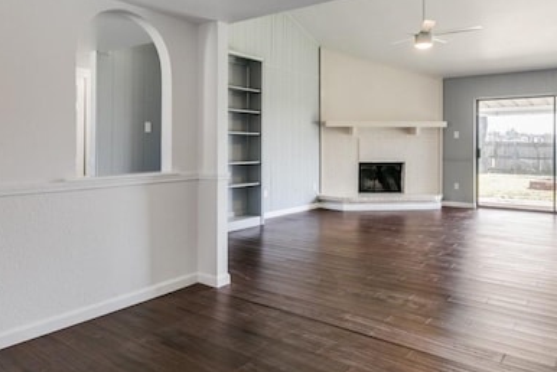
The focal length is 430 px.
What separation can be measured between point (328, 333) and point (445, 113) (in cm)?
698

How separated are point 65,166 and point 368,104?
21.2 feet

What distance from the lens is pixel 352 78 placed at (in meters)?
8.21

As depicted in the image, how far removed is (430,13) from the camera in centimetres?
567

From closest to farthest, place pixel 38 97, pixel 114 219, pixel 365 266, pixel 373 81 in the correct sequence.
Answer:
1. pixel 38 97
2. pixel 114 219
3. pixel 365 266
4. pixel 373 81

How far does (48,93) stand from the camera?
271 cm

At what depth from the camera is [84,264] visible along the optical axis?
305 cm

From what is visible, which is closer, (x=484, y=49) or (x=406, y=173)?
(x=484, y=49)

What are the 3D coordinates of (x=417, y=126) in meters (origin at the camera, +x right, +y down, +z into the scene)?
(2.68, -1.18, 8.33)

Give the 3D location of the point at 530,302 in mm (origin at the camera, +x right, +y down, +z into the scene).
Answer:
(1929, 871, 3489)

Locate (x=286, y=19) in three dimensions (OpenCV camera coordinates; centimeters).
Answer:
(13, -280, 697)

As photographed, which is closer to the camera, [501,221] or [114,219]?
[114,219]

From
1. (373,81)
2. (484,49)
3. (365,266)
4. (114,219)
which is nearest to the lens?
(114,219)

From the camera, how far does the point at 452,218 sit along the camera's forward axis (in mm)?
7257

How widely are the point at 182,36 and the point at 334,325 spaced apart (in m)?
2.56

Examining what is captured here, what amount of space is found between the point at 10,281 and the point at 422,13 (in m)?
5.54

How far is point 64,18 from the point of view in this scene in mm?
2741

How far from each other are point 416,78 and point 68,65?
7205 mm

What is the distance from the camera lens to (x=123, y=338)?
2.82m

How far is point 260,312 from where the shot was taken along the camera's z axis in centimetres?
326

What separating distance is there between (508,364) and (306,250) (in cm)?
273

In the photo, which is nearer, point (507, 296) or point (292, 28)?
point (507, 296)

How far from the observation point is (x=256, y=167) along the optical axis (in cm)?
658
